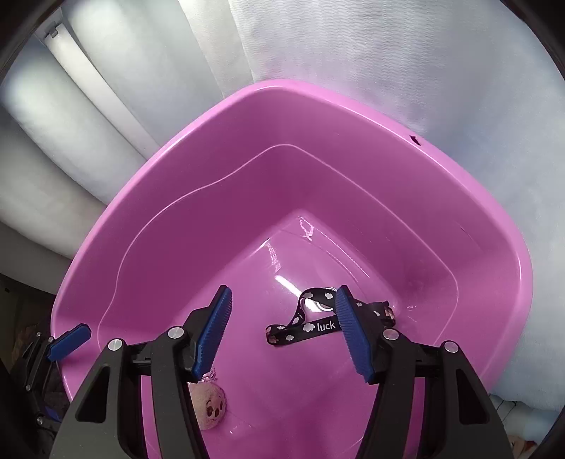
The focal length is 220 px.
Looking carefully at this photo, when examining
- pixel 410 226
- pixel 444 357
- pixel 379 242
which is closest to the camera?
pixel 444 357

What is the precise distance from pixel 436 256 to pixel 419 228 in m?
0.026

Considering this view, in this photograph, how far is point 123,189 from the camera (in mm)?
138

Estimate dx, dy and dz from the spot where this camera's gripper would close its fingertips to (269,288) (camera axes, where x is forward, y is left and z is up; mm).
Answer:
(143, 19, -25)

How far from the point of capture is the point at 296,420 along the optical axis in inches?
8.14

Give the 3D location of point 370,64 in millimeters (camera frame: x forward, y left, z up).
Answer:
(75, -43, 89)

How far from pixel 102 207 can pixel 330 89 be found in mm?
428

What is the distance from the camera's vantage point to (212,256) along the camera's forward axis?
255 mm

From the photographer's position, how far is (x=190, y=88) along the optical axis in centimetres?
22.9

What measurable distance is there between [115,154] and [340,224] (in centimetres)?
32.9

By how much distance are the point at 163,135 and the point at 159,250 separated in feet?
0.619

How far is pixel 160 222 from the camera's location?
0.176m

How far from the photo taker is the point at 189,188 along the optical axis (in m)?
0.176

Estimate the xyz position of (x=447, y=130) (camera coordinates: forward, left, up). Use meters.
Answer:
(0.089, -0.097, 0.065)

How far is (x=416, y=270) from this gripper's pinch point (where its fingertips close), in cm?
11.9

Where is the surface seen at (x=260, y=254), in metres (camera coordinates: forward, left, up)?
(0.292, 0.033, -0.018)

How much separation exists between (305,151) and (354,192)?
0.057m

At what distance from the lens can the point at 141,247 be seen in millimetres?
176

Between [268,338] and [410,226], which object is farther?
[268,338]

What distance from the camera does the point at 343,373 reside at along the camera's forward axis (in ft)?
0.712

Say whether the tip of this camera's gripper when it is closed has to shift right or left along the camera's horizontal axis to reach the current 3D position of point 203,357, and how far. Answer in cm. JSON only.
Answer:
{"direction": "left", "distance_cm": 3.2}

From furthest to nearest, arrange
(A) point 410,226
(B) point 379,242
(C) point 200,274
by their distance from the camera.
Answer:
(C) point 200,274 → (B) point 379,242 → (A) point 410,226

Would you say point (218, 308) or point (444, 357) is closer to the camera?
point (444, 357)

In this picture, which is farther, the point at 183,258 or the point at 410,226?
the point at 183,258

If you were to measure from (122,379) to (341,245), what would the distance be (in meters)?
0.256

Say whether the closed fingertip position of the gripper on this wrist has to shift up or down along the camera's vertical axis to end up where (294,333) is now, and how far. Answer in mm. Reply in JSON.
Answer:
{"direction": "down", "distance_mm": 73}

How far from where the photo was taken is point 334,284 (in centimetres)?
25.5
